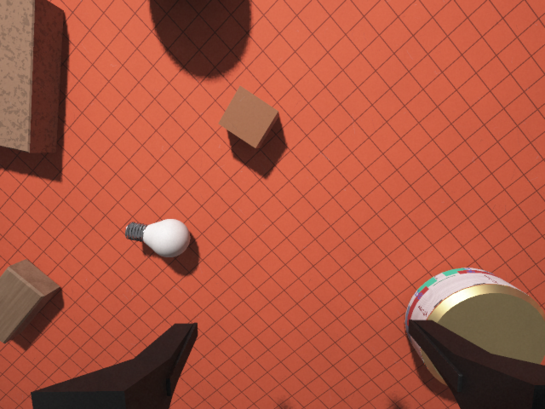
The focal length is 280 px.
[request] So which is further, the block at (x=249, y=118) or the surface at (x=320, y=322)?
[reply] The surface at (x=320, y=322)
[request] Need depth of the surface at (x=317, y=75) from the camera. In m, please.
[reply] 0.194 meters
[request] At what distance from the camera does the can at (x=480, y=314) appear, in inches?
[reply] 7.3 inches
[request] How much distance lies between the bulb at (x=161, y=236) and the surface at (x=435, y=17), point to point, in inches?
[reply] 9.3 inches
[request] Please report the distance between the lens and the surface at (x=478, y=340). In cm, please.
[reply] 18.8 centimeters
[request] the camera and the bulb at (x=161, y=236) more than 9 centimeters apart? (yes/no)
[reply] Yes
